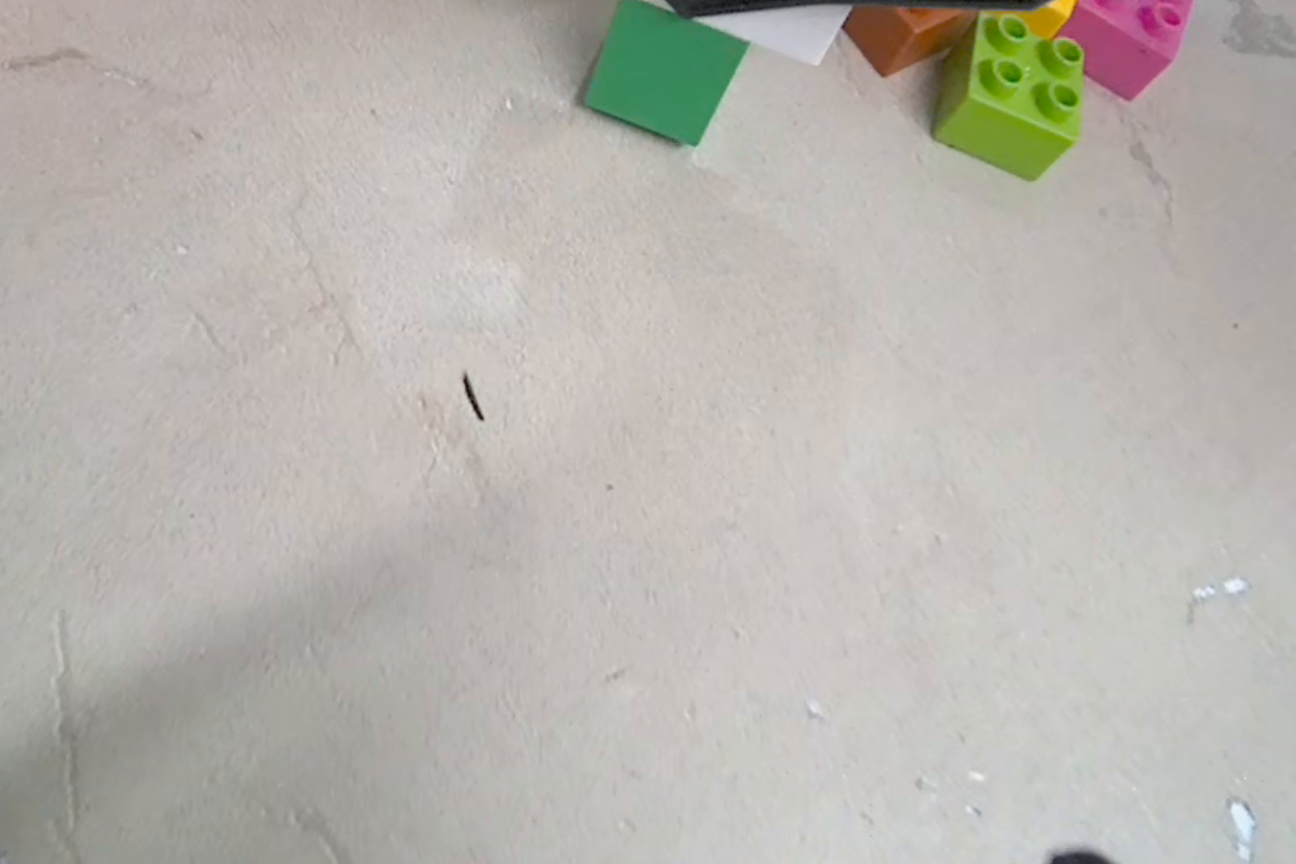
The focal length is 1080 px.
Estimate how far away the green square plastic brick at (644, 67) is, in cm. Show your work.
True span ≈ 3.2 cm
Opposite edges: (602, 50), (722, 98)
Span in pixels = sqrt((722 - 602)^2 + (98 - 50)^2) = 129 px
Distance from the camera = focal length * true span / span in pixels = 1080 * 3.2 / 129 = 26.8 cm
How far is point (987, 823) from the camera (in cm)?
22.0
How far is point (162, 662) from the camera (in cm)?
20.5
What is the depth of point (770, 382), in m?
0.257
